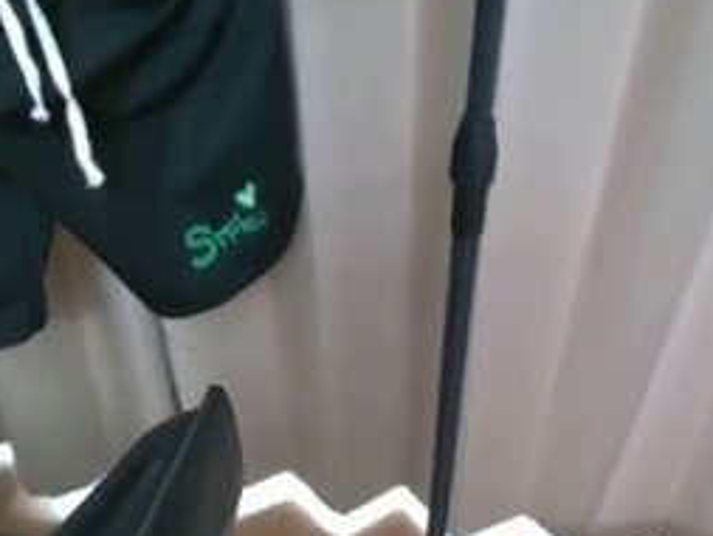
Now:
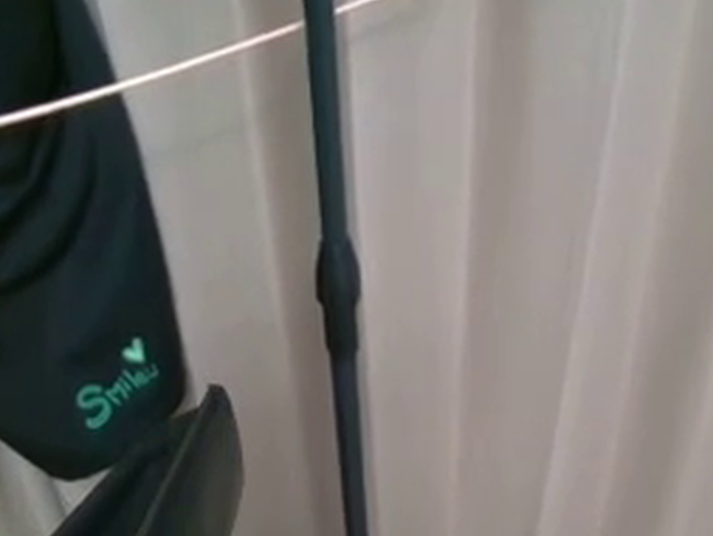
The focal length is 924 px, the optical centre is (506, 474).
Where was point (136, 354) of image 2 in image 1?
[248, 198]
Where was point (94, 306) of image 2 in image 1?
[213, 144]
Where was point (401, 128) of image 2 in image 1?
[563, 4]
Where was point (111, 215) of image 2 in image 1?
[252, 55]
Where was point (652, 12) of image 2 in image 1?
out of view
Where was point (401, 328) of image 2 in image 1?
[525, 218]
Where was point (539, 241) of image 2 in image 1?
[685, 148]
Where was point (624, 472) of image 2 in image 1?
out of view
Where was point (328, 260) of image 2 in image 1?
[467, 139]
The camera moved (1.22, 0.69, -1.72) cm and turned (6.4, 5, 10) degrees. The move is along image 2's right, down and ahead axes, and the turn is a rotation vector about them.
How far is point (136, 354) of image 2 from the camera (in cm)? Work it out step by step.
In image 1: (248, 198)
Lens distortion: small
Without the rotation = (248, 198) rotated by (-6.4, -5, -10) degrees = (131, 356)
Parallax in x = 131 - 136 = -5 px, too small to triangulate
Estimated depth: about 89.5 cm
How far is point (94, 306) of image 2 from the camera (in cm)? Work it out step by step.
In image 1: (213, 144)
Lens distortion: small
Without the rotation = (213, 144) rotated by (-6.4, -5, -10) degrees = (87, 309)
Parallax in x = 87 - 94 = -7 px, too small to triangulate
Estimated depth: about 84.6 cm
